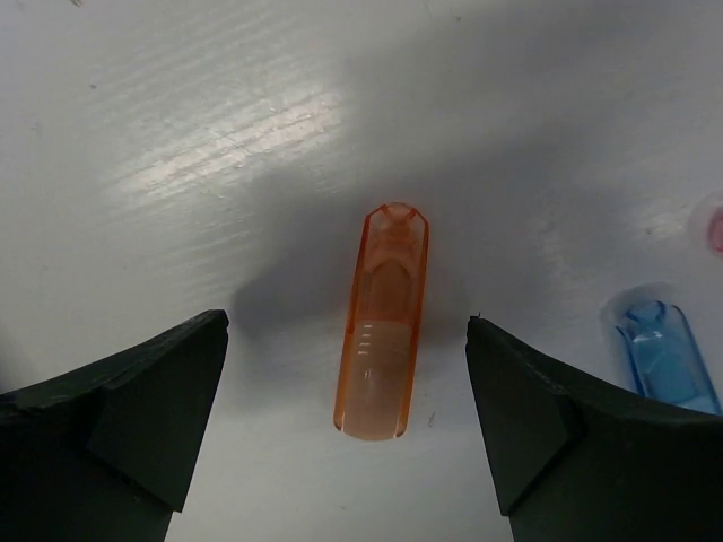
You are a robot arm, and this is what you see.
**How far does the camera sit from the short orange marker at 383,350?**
148 millimeters.

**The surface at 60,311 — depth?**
160 millimeters.

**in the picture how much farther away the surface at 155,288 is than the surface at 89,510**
78 millimeters.

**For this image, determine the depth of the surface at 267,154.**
138 millimeters.

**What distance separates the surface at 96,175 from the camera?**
143 millimeters.

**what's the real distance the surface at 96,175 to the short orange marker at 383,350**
110 millimeters.

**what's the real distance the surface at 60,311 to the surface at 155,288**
38 millimeters.

